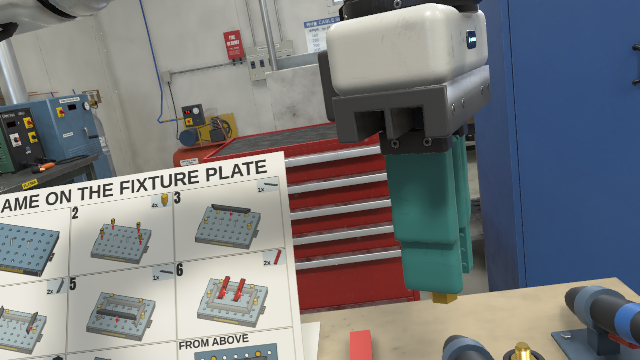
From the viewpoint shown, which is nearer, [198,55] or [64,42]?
[64,42]

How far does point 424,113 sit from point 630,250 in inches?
71.54

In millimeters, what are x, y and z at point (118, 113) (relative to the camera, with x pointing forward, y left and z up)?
(5293, 2286, 754)

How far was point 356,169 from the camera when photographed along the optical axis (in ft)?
5.221

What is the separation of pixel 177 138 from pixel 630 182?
447.3 centimetres

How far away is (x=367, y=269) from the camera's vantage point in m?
1.682

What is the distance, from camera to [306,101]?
2278 mm

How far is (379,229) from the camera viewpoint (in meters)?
1.605

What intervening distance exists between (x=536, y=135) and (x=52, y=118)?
3.177m

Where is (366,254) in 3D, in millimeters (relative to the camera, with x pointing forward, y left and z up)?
(1632, -163, -261)

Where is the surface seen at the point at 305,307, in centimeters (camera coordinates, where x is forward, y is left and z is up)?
(173.5, 5.4, -47.4)

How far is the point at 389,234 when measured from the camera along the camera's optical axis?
5.392 ft

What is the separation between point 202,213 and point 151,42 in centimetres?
515.6

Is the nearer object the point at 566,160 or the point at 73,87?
the point at 566,160

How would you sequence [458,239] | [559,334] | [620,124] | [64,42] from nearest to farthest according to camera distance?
[458,239] < [559,334] < [620,124] < [64,42]

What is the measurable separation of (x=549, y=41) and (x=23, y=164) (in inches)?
121.70

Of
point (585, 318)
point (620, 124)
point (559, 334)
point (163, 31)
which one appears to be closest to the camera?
point (585, 318)

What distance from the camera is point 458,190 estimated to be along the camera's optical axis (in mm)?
236

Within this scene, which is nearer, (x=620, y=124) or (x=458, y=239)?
(x=458, y=239)

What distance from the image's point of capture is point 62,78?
4.361 metres

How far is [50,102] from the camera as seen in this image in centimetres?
331.3

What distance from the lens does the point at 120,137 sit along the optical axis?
5.260 meters

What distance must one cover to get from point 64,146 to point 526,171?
3145mm
